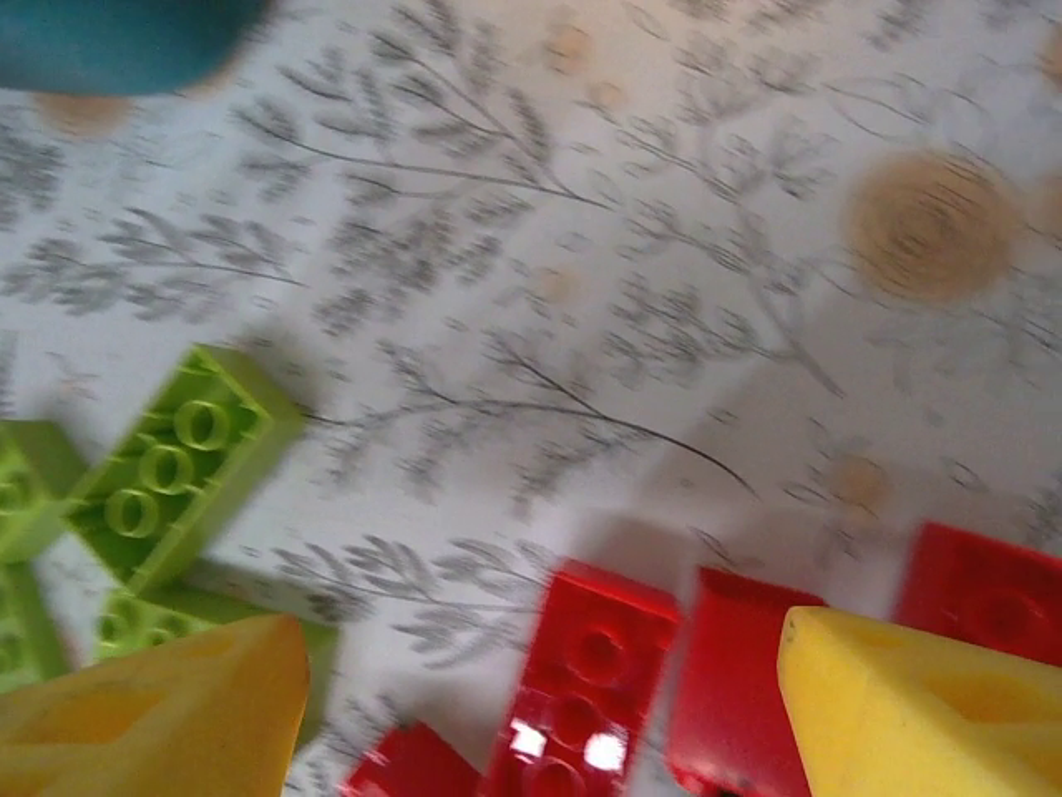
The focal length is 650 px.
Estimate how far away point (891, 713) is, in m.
0.07
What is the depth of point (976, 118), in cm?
16.0
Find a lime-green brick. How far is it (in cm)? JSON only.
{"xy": [219, 427], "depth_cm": 17.4}
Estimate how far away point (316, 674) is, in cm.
17.8
